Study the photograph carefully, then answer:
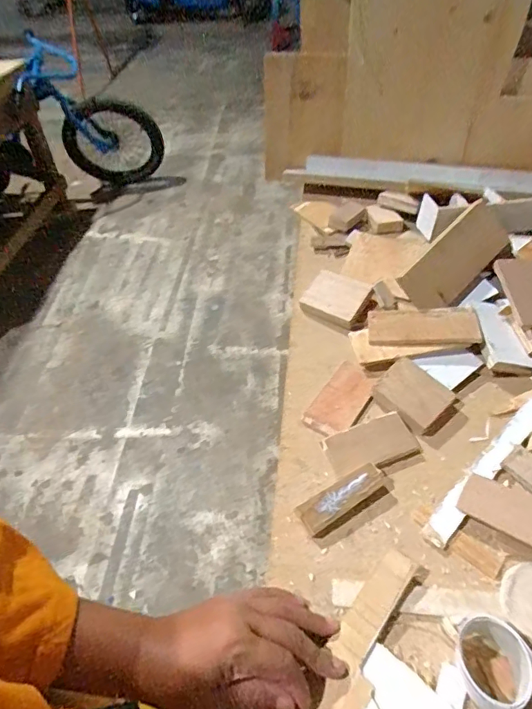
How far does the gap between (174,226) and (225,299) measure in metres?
0.61

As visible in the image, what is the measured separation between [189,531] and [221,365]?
1.947 feet

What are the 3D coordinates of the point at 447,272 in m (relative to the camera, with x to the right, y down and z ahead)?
(0.234, -0.106, 0.603)

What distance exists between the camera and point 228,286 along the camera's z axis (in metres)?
1.95

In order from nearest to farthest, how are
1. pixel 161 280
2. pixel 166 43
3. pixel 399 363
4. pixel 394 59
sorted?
pixel 399 363
pixel 394 59
pixel 161 280
pixel 166 43

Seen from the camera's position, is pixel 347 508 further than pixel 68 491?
No

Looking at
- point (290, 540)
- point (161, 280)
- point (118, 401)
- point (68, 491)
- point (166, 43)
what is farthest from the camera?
point (166, 43)

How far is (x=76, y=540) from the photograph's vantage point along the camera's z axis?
1.31 meters

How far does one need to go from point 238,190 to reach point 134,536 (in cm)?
168.2

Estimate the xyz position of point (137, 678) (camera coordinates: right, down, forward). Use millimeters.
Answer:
(-88, 223, 321)

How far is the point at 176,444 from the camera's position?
1486 mm

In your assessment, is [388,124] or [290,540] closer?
[290,540]

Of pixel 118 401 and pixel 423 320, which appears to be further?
pixel 118 401

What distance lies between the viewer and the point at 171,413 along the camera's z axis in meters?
1.56

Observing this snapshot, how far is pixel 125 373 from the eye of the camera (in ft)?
5.57

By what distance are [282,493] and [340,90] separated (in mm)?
611

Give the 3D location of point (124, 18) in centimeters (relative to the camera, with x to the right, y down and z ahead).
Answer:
(-70.9, -167.8, 233.0)

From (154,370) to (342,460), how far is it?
1.30 meters

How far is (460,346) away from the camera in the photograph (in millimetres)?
546

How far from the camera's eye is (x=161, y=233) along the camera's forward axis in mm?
2210

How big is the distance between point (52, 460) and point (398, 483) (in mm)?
1311

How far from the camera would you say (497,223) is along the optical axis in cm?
61.4

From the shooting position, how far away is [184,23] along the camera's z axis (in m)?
2.20
